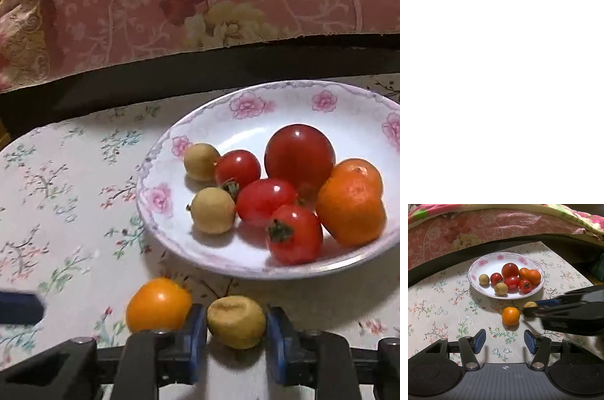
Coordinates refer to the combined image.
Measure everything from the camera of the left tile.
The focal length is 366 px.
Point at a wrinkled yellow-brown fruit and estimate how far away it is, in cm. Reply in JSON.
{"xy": [236, 321], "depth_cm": 14.1}
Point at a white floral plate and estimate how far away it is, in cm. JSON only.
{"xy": [256, 125], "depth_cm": 27.5}
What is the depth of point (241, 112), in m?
0.275
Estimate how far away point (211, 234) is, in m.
0.203
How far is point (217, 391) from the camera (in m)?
0.158
